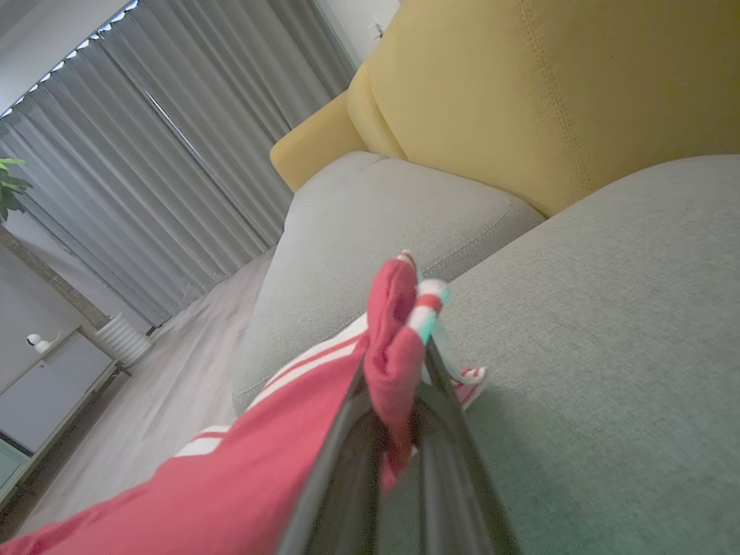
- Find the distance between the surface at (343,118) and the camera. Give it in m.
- That's 2.581 m.
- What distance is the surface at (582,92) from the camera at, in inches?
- Roughly 16.5 in.
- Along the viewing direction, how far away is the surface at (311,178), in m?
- That's 2.530 m.
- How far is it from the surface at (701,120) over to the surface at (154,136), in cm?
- Just about 374.4 cm.
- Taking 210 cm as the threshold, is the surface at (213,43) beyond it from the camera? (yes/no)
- Yes
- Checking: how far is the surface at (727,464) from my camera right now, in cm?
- Roughly 12.5 cm from the viewpoint.
